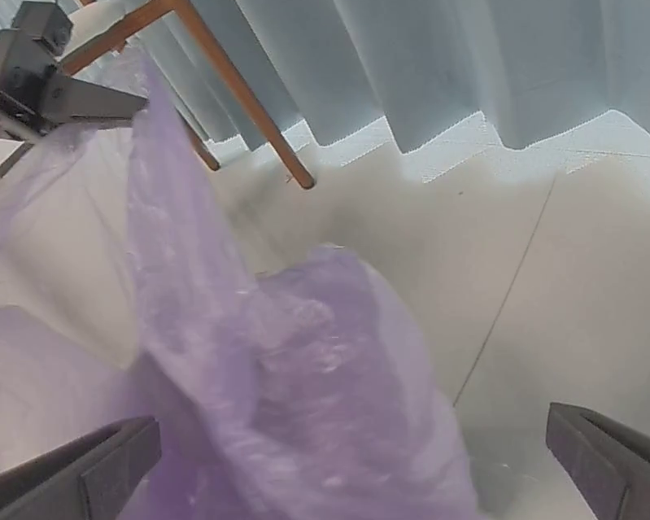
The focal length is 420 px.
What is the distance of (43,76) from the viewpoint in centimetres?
21.9

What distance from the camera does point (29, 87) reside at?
0.211 metres

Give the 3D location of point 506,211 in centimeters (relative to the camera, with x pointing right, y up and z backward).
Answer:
(23.2, 5.9, -50.8)

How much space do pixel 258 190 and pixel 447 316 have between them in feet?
1.666

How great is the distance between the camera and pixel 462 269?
486 mm

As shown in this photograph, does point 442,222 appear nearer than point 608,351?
No

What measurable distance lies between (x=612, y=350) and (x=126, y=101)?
44.3cm

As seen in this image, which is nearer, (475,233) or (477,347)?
(477,347)

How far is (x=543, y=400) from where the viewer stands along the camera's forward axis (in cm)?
34.9

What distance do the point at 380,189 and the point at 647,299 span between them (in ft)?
1.363

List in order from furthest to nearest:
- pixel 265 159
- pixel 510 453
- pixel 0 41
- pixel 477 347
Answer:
pixel 265 159 → pixel 477 347 → pixel 510 453 → pixel 0 41

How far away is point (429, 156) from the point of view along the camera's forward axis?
65.3 cm

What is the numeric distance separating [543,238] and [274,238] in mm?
422

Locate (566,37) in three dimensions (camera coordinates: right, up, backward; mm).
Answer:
(280, 256, -401)

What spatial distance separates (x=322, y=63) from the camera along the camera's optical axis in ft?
2.184

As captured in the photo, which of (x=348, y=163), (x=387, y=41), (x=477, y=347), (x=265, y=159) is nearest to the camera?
(x=477, y=347)

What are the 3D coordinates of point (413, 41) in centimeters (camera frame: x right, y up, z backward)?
(11.8, 29.6, -51.6)

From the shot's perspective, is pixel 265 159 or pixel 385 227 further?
pixel 265 159

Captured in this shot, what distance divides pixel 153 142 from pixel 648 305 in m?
0.445

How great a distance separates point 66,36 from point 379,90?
0.419m

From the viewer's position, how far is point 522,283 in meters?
0.434

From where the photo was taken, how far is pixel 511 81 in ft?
1.443

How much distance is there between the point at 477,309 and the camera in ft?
1.451
